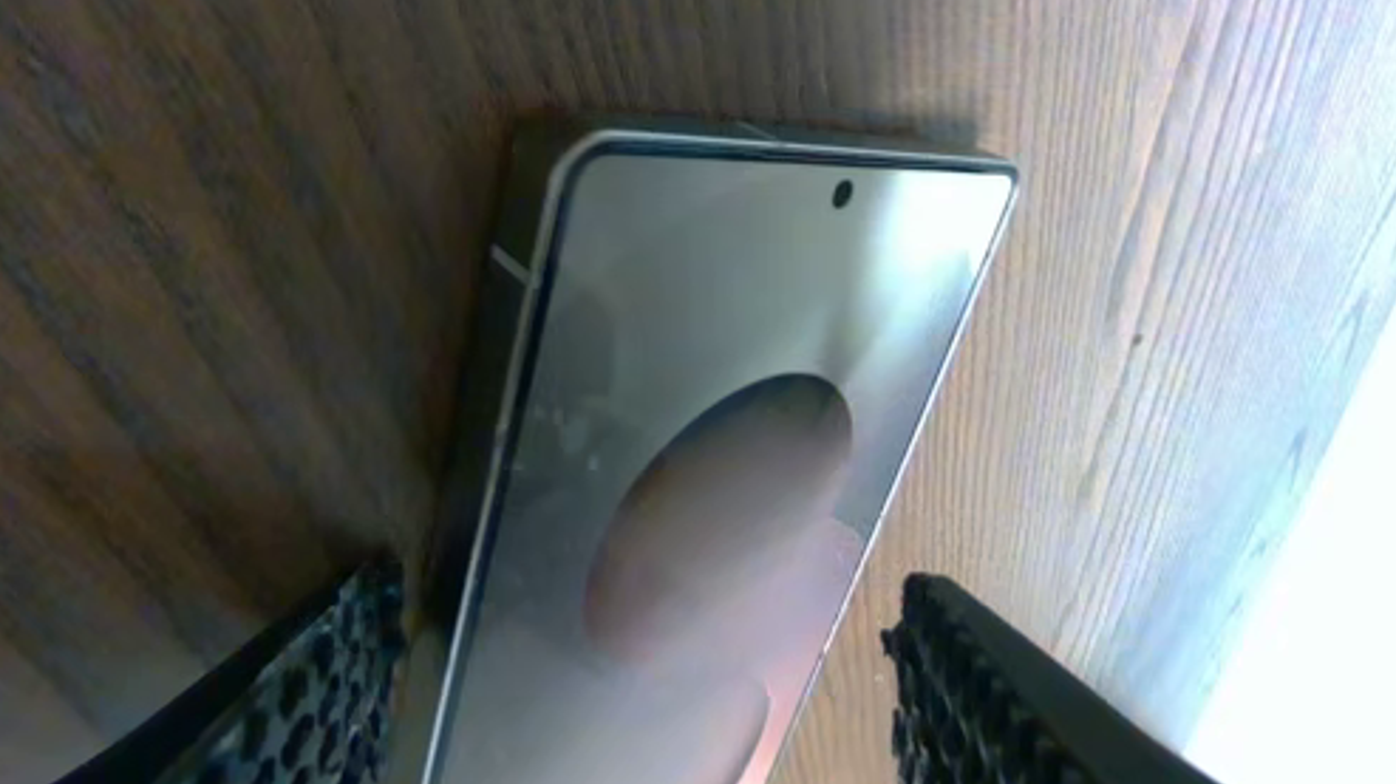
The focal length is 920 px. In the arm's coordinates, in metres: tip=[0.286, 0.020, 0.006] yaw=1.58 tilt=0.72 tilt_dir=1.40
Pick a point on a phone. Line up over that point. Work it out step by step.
Phone: pixel (740, 261)
Where the gripper would land: (575, 547)
Offset right in the picture ≈ 0.022 m
Offset up in the picture ≈ 0.031 m
Picture right, in the arm's axes = (cos(yaw), sin(yaw)) = (cos(1.58), sin(1.58)) = (-0.009, 1.000)
Picture up, in the arm's axes = (-sin(yaw), cos(yaw)) = (-1.000, -0.009)
Move = offset right × picture right + offset up × picture up = 0.022 × (-0.009, 1.000) + 0.031 × (-1.000, -0.009) = (-0.031, 0.022) m
New position = tip + move = (0.286, 0.020) + (-0.031, 0.022) = (0.255, 0.042) m
Length of the move = √((-0.031)² + 0.022²) = 0.038 m
Lined up before the move (within 0.02 m)? 0.038 ≥ 0.02, so no
